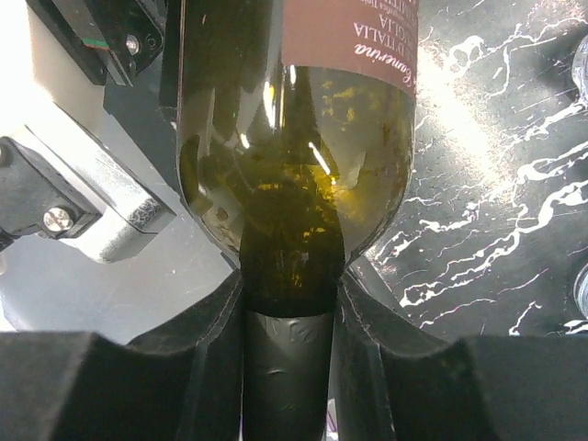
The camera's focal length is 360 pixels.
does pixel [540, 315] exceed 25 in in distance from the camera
no
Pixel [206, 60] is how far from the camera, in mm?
96 mm
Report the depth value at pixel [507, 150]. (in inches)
13.5 in
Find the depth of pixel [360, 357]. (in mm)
80 mm
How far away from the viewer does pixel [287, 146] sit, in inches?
3.6 in
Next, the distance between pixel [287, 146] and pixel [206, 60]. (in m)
0.033 m
